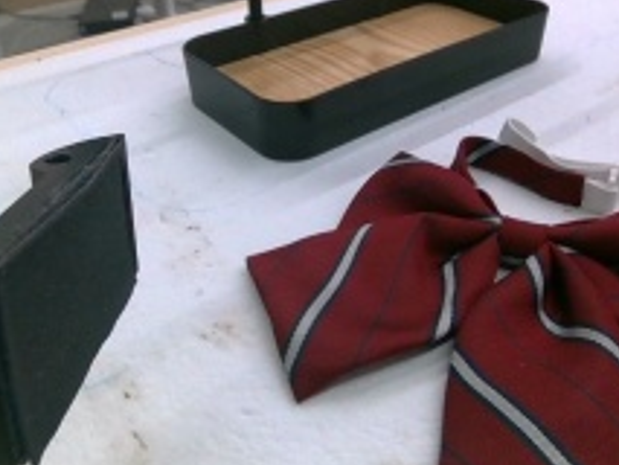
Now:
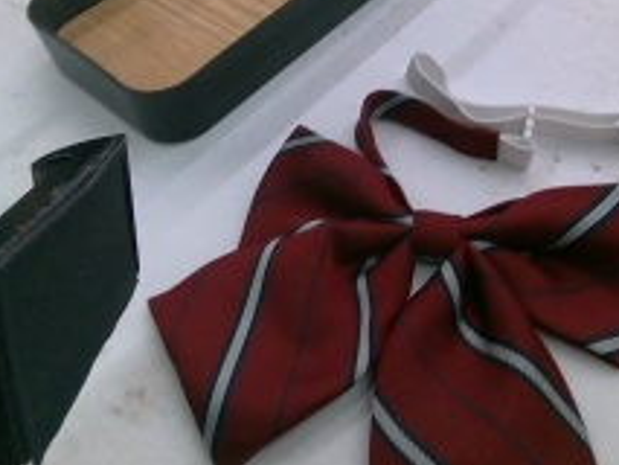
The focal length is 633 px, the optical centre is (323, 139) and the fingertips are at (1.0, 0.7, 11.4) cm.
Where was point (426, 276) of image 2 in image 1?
[511, 268]
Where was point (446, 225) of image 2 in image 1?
[532, 229]
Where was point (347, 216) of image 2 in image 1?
[439, 212]
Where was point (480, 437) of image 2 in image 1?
[567, 397]
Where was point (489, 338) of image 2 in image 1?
[570, 324]
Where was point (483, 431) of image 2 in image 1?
[569, 392]
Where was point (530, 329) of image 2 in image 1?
[613, 321]
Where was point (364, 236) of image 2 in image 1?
[454, 228]
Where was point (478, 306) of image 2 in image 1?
[559, 298]
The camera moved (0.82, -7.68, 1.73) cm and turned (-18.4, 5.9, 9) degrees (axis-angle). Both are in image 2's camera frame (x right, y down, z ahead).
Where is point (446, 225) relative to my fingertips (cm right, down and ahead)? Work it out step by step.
Match in image 1: (532, 229)
Lens distortion: small
Corrected for the turn = (532, 229) rotated by (18.4, -5.9, -9) degrees = (459, -4)
Parallax in y = -4 - 225 = -229 px
Pixels from centre = -4 - 139 = -143 px
Depth = (focal length · move down - pixels from centre · move ahead) / parallax = (633 · (-7.68) - (-143) · 1.73) / (-229) = (-4861.44 - (-247.39)) / (-229) = -4614.05 / (-229) = 20.1 cm
Right of the camera = (x - centre x) · depth / focal length = (446 - 323) · 20.1 / 633 = 3.9 cm
Down from the camera = (y - centre y) · depth / focal length = (225 - 139) · 20.1 / 633 = 2.7 cm
From the fingertips = (right, down, depth) - fingertips = (3.9, 2.7, 20.1) - (1.0, 0.7, 11.4) = (2.9, 2.0, 8.7) cm
Between the fingers? no
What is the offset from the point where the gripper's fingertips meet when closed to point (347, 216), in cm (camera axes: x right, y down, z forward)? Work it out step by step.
Match in image 1: (439, 212)
Lens distortion: small
Corrected for the turn = (439, 212) rotated by (18.4, -5.9, -9) degrees = (368, -7)
Parallax in y = -7 - 216 = -223 px
Pixels from centre = -7 - 139 = -146 px
Depth = (focal length · move down - pixels from centre · move ahead) / parallax = (633 · (-7.68) - (-146) · 1.73) / (-223) = (-4861.44 - (-252.58)) / (-223) = -4608.86 / (-223) = 20.7 cm
Right of the camera = (x - centre x) · depth / focal length = (347 - 323) · 20.7 / 633 = 0.8 cm
Down from the camera = (y - centre y) · depth / focal length = (216 - 139) · 20.7 / 633 = 2.5 cm
From the fingertips = (right, down, depth) - fingertips = (0.8, 2.5, 20.7) - (1.0, 0.7, 11.4) = (-0.2, 1.8, 9.3) cm
Between the fingers? no
